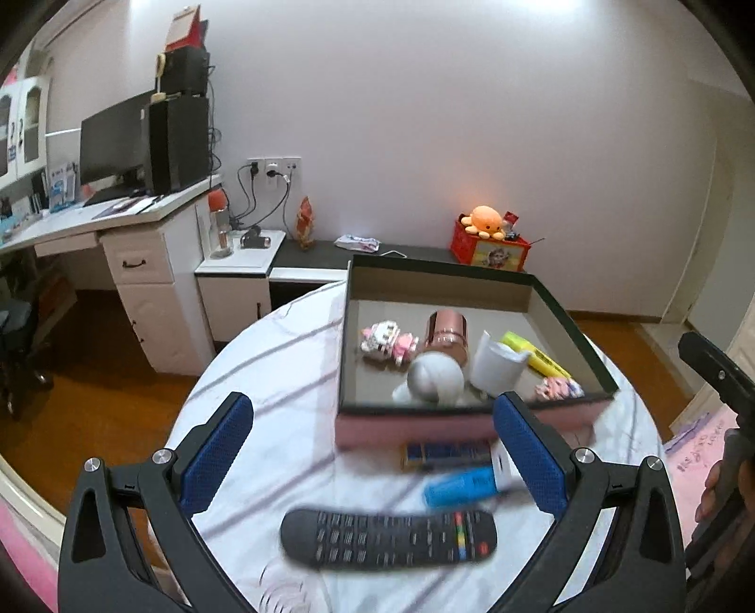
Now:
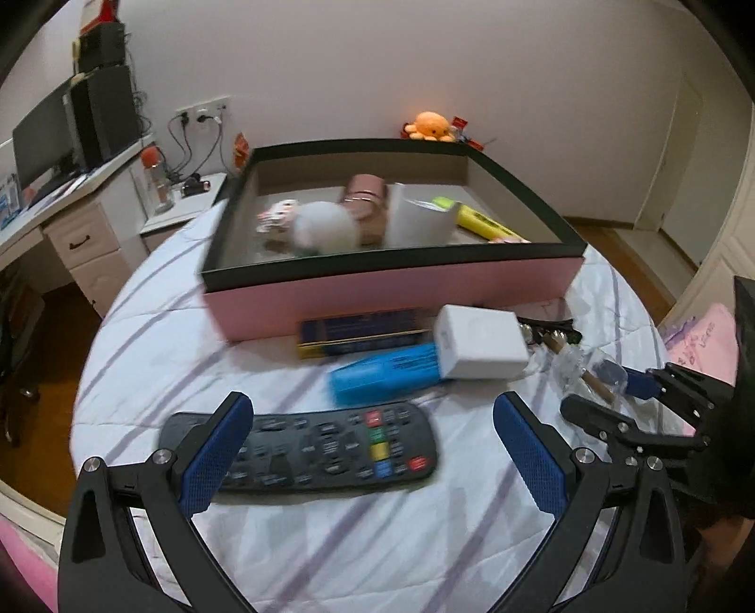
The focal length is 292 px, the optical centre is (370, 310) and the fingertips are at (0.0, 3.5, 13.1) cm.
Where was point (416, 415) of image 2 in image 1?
[485, 517]
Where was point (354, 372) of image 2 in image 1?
[446, 487]
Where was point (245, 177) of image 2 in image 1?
[346, 284]
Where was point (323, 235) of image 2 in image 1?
[442, 386]
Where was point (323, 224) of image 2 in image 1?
[442, 377]
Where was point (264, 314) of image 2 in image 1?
[380, 436]
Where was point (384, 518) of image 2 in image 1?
[455, 585]
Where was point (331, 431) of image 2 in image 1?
[430, 528]
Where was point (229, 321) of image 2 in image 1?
[348, 437]
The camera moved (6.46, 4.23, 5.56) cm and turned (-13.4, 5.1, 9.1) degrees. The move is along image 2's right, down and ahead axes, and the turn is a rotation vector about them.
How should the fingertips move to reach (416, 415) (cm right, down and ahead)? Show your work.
Same point in image 1: (485, 517)
Lens distortion: too large to triangulate
Depth by eye ≈ 14.4 cm
Right of the camera ≈ 2.4 cm
Down from the camera ≈ 5.5 cm
Offset = (right, down, depth) - fingertips = (2.4, 5.5, 14.4) - (0.0, 3.5, 13.1) = (2.4, 2.0, 1.3) cm
Is that point where the fingertips would close? no
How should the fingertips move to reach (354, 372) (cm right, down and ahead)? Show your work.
Same point in image 1: (446, 487)
Lens distortion: too large to triangulate
Depth by eye ≈ 15.4 cm
Right of the camera = (x - centre x) * depth / focal length = (354 - 370) * 15.4 / 292 = -0.8 cm
Down from the camera = (y - centre y) * depth / focal length = (372 - 310) * 15.4 / 292 = 3.3 cm
Offset = (right, down, depth) - fingertips = (-0.8, 3.3, 15.4) - (0.0, 3.5, 13.1) = (-0.8, -0.2, 2.3) cm
Is that point where the fingertips would close? no
